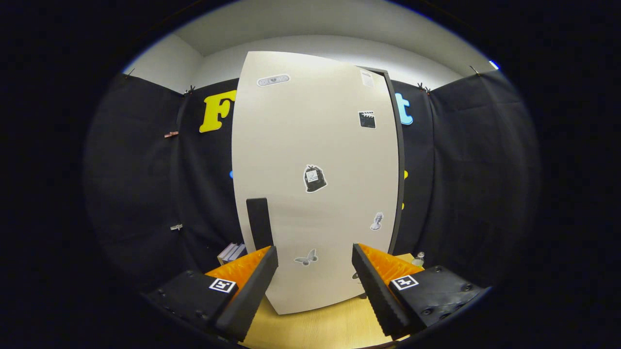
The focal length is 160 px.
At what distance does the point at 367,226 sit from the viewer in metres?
0.34

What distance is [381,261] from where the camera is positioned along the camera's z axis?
3.98 inches

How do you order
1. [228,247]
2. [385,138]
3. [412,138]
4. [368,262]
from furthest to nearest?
1. [412,138]
2. [228,247]
3. [385,138]
4. [368,262]

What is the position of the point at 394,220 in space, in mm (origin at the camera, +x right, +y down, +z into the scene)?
(210, 118, 366)

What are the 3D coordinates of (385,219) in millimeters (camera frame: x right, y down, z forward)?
(176, 109, 355)

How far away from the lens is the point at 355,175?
12.50 inches

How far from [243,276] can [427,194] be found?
121.7cm

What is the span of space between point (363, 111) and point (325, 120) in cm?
10.2

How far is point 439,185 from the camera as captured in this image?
86.5cm

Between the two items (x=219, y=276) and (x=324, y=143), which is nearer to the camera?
(x=219, y=276)

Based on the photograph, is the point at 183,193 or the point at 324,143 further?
the point at 183,193

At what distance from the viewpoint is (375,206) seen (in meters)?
0.34

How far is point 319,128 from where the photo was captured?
286 millimetres

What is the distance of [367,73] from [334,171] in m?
0.33

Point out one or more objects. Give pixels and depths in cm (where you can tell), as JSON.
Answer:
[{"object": "dark vertical handle", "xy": [259, 223]}, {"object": "shoe cabinet", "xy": [315, 184], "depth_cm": 29.2}]

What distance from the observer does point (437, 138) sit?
33.47 inches

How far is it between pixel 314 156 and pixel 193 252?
1112 mm

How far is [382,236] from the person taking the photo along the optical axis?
36.0 cm
